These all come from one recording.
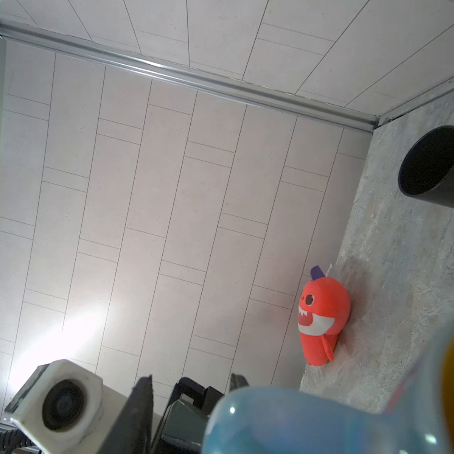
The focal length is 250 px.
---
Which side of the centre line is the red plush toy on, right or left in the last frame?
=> right
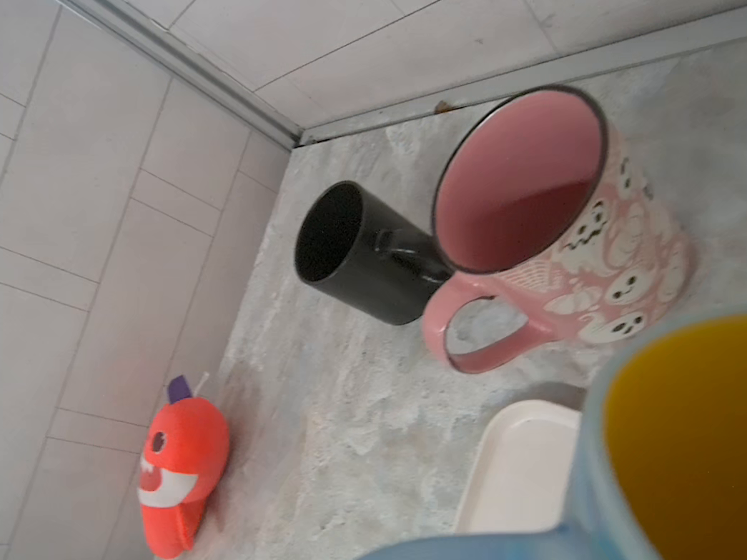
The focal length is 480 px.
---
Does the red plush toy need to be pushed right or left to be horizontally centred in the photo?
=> right
